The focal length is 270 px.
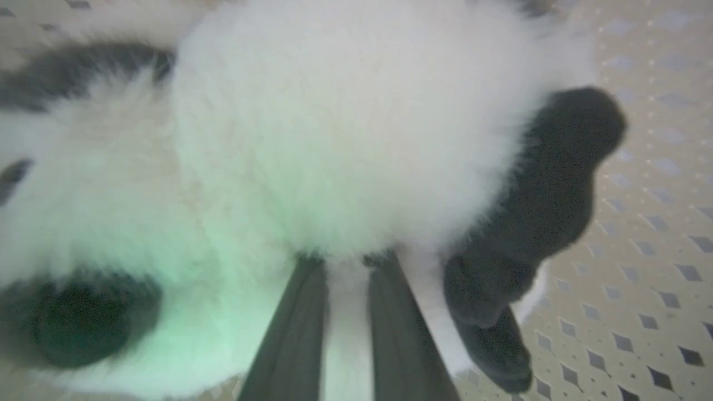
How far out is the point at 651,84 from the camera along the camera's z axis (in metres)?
0.148
